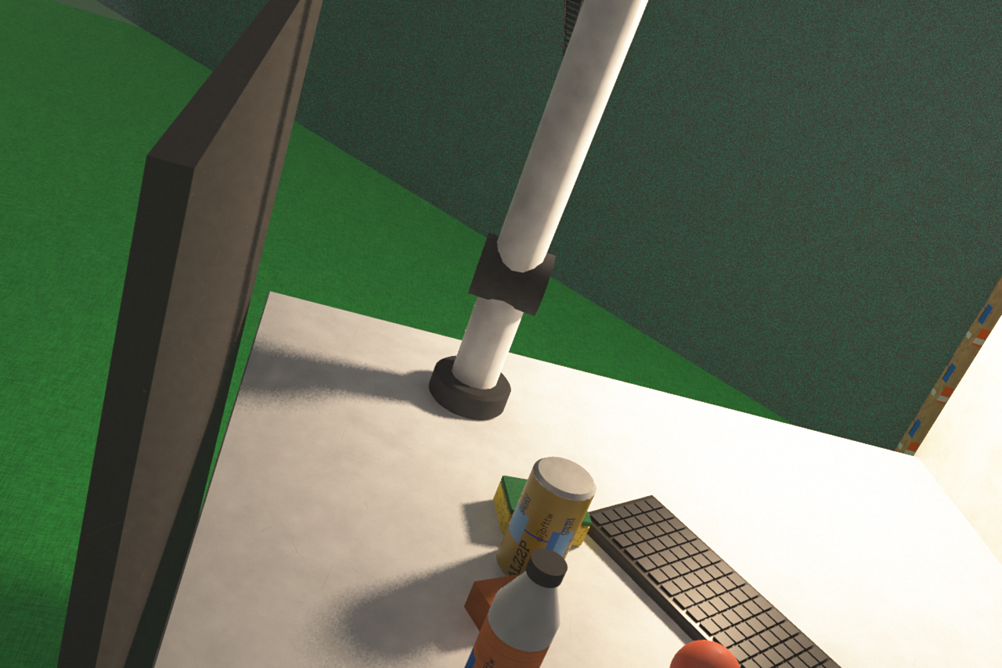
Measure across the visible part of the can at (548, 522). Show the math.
True span: about 6.3 cm
Edge pixels: (515, 508), (575, 534)
Apparent span = sqrt((575 - 515)^2 + (534 - 508)^2) = 65 px
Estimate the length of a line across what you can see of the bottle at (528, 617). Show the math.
True span: about 5.4 cm
Edge pixels: (492, 602), (557, 629)
Apparent span = sqrt((557 - 492)^2 + (629 - 602)^2) = 70 px
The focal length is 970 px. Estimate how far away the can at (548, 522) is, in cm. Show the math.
Depth = focal length * true span / apparent span = 970 * 6.3 / 65 = 94.0 cm
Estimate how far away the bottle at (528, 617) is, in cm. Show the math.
Depth = focal length * true span / apparent span = 970 * 5.4 / 70 = 74.8 cm
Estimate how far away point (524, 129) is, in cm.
369.3
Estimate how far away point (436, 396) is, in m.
1.23
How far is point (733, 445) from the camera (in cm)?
139.5
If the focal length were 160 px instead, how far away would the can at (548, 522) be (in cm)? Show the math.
Depth = focal length * true span / apparent span = 160 * 6.3 / 65 = 15.5 cm
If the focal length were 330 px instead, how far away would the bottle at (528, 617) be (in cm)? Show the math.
Depth = focal length * true span / apparent span = 330 * 5.4 / 70 = 25.5 cm
